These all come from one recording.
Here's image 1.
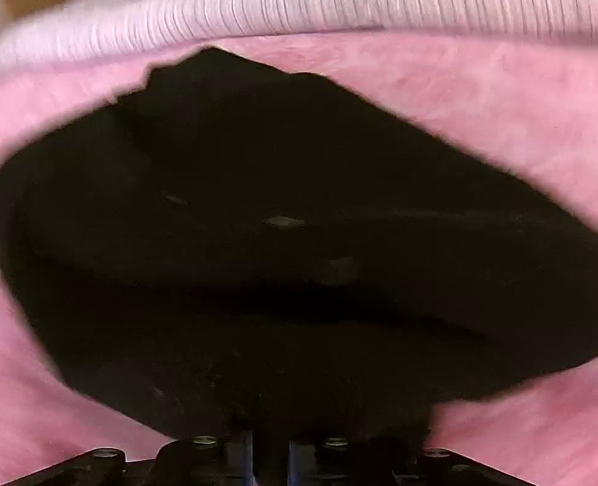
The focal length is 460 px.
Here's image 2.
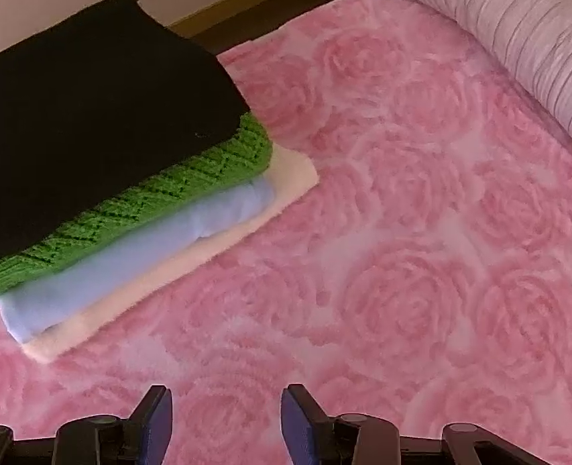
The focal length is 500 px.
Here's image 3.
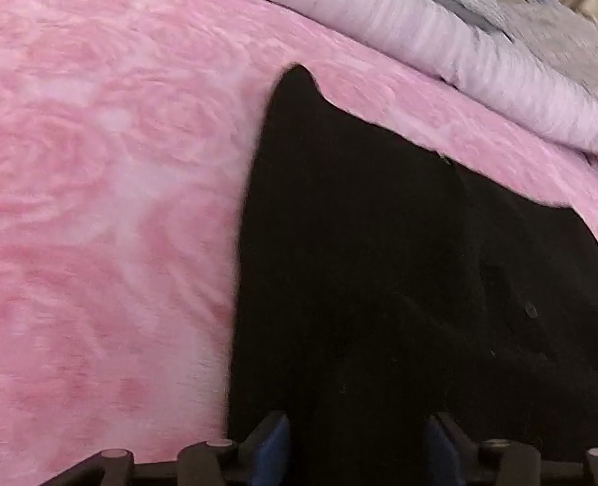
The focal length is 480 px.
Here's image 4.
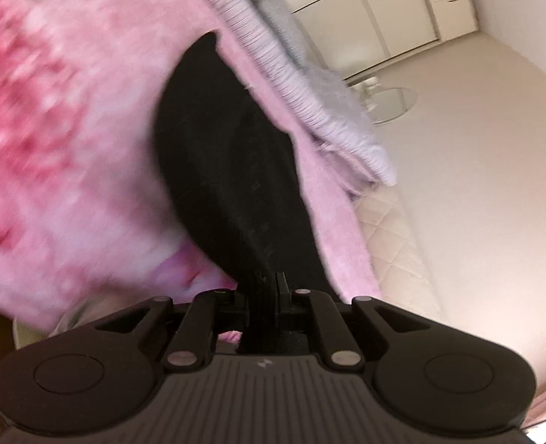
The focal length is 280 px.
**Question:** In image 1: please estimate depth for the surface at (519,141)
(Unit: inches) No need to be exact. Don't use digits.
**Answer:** Fourteen inches.

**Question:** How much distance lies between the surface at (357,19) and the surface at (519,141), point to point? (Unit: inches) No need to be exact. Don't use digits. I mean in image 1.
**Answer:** Fifteen inches.

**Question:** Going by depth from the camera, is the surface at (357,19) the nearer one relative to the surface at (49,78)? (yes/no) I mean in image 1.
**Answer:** Yes.

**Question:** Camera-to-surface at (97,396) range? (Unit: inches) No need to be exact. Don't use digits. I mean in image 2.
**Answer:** Fifteen inches.

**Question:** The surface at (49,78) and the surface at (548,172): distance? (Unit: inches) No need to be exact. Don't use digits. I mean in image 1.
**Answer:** Forty inches.

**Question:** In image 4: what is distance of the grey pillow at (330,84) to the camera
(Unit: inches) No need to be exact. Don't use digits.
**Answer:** Fifty inches.

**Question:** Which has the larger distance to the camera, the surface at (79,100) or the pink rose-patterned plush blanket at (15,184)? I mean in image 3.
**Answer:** The surface at (79,100).

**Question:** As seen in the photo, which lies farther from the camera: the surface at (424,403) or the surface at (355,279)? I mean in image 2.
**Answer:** The surface at (355,279).

